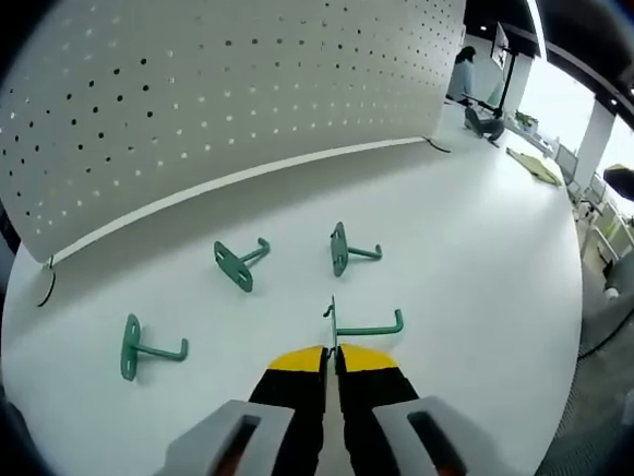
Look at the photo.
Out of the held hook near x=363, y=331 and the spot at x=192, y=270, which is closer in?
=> the held hook near x=363, y=331
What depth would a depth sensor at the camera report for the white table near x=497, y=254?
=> 20.0 cm
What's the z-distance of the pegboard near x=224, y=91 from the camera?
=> 17.3 cm
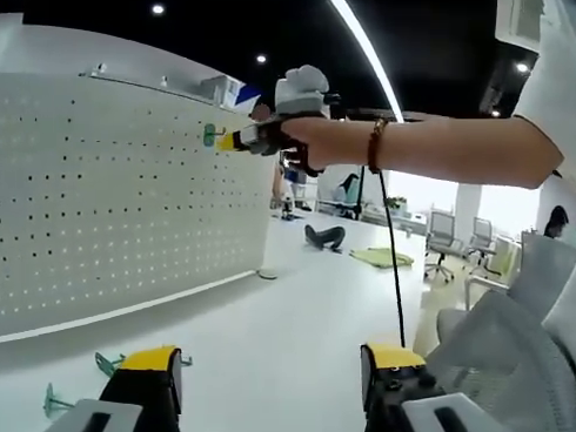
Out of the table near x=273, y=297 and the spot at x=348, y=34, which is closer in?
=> the table near x=273, y=297
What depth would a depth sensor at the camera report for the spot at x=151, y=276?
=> 37.7 cm
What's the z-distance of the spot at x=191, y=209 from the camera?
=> 43.1 cm
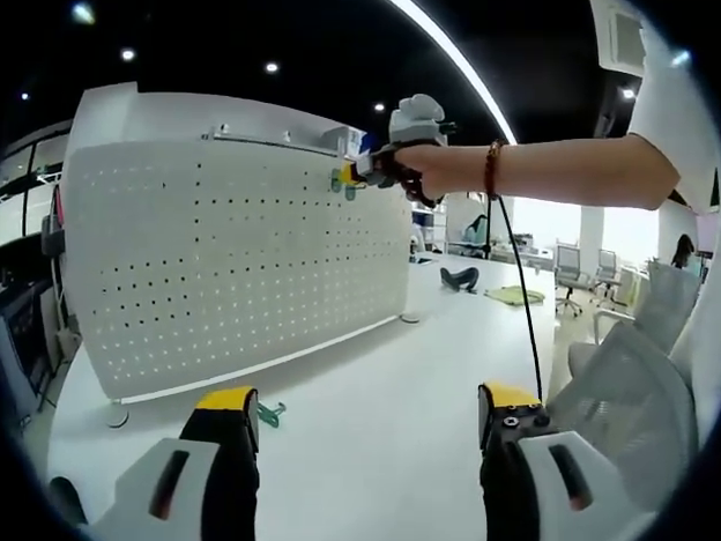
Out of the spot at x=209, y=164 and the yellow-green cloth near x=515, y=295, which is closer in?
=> the spot at x=209, y=164
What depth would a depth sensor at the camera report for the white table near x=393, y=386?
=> 35.9 cm
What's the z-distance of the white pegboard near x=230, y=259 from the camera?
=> 32.4 cm
